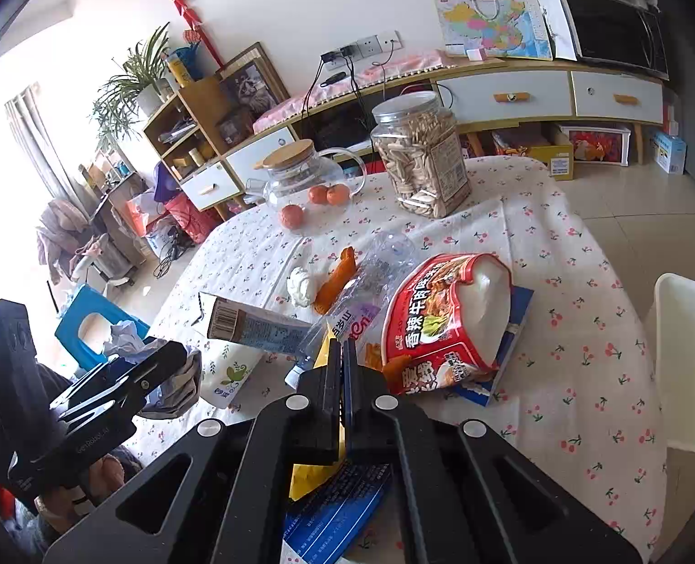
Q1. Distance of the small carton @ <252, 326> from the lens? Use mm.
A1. 222

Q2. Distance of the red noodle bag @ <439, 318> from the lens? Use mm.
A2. 189

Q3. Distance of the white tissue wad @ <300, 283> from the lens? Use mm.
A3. 305

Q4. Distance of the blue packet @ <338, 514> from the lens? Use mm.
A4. 130

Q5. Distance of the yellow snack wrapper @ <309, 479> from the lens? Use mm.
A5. 142

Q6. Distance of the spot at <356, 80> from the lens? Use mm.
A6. 780

